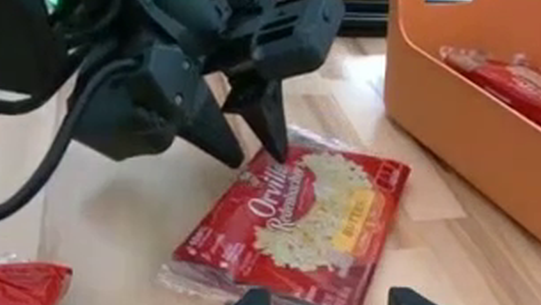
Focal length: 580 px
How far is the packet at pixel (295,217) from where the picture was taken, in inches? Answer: The depth is 13.6 in.
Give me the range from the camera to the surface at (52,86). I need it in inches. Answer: The depth is 9.6 in.
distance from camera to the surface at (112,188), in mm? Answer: I'd estimate 373 mm.
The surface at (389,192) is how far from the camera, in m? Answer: I'd say 0.381 m.
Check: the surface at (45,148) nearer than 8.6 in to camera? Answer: no
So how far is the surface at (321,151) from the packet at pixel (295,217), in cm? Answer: Close to 8.3 cm.
